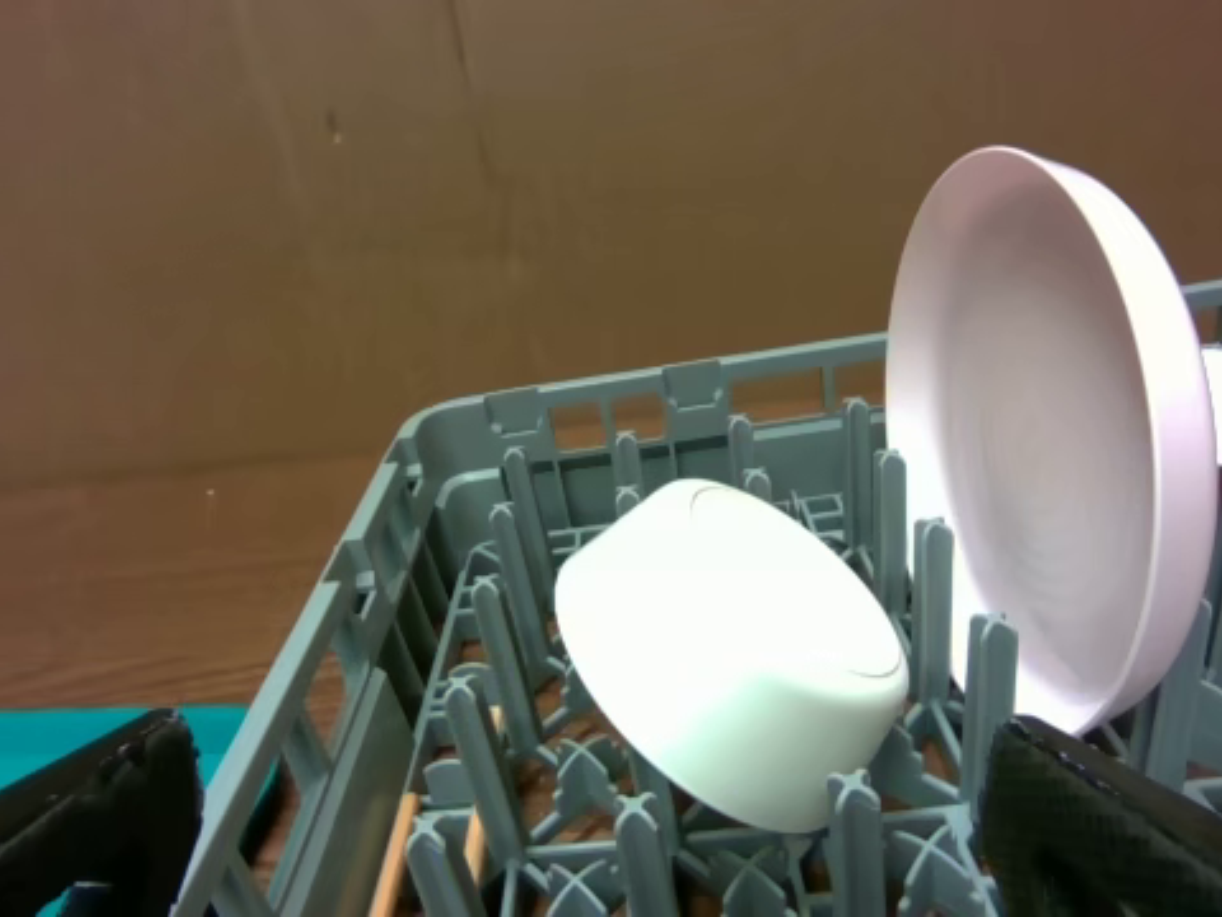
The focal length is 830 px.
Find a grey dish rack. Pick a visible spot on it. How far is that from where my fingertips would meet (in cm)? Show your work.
Where the fingertips would meet: pixel (587, 759), depth ≈ 9.5 cm
Grey dish rack: pixel (462, 505), depth ≈ 44.3 cm
Ahead = object depth - fingertip depth = 44.3 - 9.5 = 34.8 cm
Right of the fingertips ≈ -6.8 cm
Down from the fingertips ≈ -0.8 cm
Total distance = √(ahead² + right² + down²) = √(34.8² + (-6.8)² + (-0.8)²) = 35.5 cm
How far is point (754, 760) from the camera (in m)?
0.222
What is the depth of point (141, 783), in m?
0.083
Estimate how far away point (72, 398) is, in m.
0.683
